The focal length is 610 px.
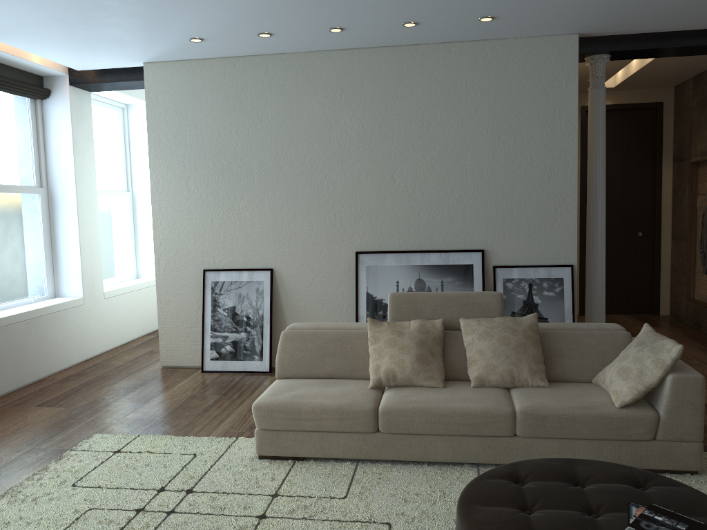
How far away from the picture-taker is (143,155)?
816 cm

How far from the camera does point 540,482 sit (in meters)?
2.61

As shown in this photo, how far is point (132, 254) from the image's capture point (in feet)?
27.0

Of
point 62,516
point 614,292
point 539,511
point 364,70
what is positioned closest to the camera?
point 539,511

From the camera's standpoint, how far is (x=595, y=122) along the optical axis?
5.74 meters

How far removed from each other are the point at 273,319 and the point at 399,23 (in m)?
2.91

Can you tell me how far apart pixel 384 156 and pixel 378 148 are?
0.10 meters

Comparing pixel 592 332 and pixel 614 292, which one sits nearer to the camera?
pixel 592 332

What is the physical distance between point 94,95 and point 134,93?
1.65ft

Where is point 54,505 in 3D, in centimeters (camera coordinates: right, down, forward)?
(-158, 127, 323)

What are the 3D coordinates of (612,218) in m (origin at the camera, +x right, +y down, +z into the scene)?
(3.49, -0.63, 8.26)

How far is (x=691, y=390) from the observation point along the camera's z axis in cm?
333

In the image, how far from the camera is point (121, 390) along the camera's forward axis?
5399mm

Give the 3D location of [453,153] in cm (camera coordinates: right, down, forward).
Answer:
(91, -101, 555)

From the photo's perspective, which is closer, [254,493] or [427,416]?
[254,493]

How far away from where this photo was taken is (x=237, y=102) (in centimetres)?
580

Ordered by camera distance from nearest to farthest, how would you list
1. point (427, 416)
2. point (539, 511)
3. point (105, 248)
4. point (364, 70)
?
point (539, 511)
point (427, 416)
point (364, 70)
point (105, 248)

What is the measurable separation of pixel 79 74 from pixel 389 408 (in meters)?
4.96

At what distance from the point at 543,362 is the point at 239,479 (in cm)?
198

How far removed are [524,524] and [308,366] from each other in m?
2.16

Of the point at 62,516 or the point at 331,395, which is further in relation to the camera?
the point at 331,395

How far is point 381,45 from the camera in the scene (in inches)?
217

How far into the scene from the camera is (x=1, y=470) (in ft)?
12.3
